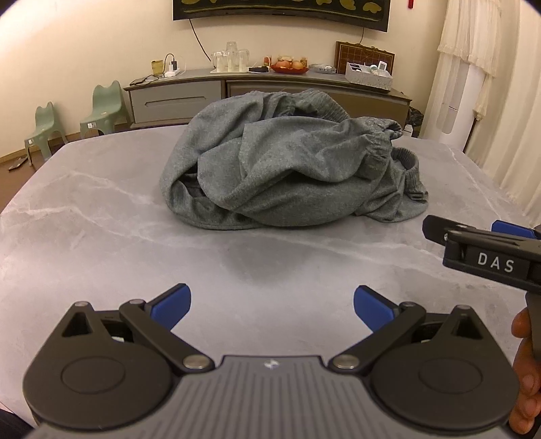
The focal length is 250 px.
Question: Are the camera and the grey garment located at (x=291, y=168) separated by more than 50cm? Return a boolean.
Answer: false

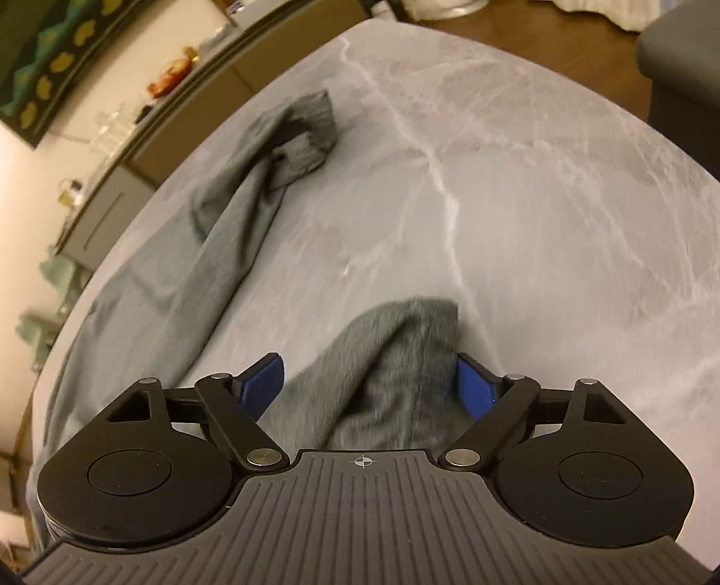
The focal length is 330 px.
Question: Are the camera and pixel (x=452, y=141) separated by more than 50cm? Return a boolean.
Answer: false

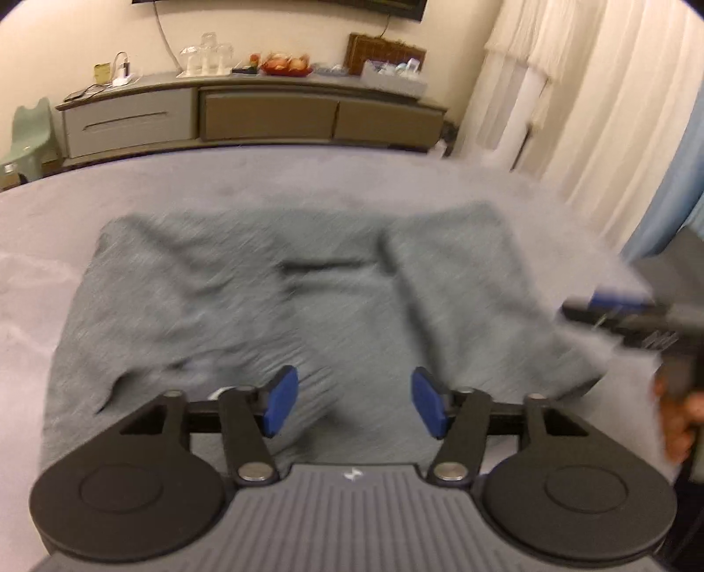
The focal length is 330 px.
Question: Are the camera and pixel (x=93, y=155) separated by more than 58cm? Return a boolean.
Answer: true

